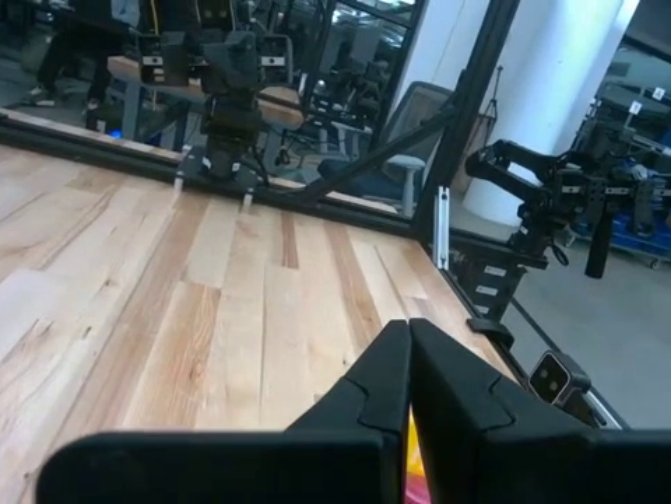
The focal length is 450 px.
Pick the nearer of the spot at pixel (625, 87) and the spot at pixel (9, 158).
A) the spot at pixel (9, 158)
B) the spot at pixel (625, 87)
A
depth from camera for the spot at pixel (576, 60)
A) 92 cm
B) 348 cm
C) 179 cm
B
In terms of depth, which comes first from the camera: the spot at pixel (220, 87) or the spot at pixel (624, 109)?
A) the spot at pixel (220, 87)
B) the spot at pixel (624, 109)
A
Estimate the true distance between the spot at pixel (220, 87) and the spot at pixel (664, 345).
A) 549 cm
B) 201 cm
C) 332 cm
C
What's the z-distance of the spot at pixel (664, 345) from the camera?
A) 495 cm
B) 281 cm
B
So how far is the spot at pixel (576, 60) from the spot at pixel (625, 87)?
A) 74 cm
B) 35 cm
A
Would the spot at pixel (305, 307) be more than 110 cm from the camera in this shot?
A) Yes
B) No
B
